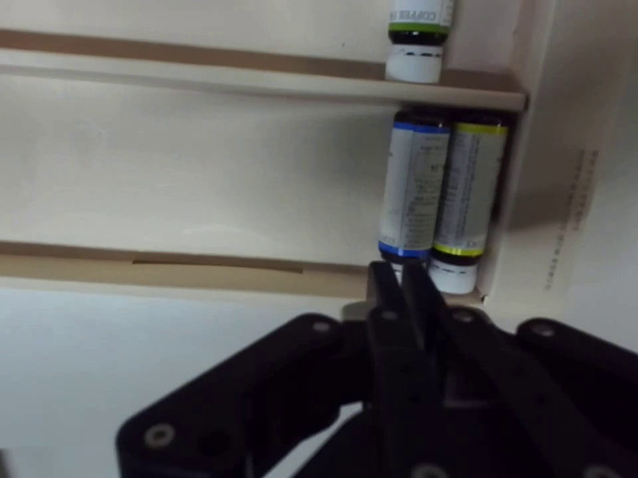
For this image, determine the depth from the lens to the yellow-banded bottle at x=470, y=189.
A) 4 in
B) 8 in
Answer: B)
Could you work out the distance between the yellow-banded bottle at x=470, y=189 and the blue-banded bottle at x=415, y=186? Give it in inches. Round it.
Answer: 1 in
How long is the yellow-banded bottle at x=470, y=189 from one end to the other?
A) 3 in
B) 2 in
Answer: A)
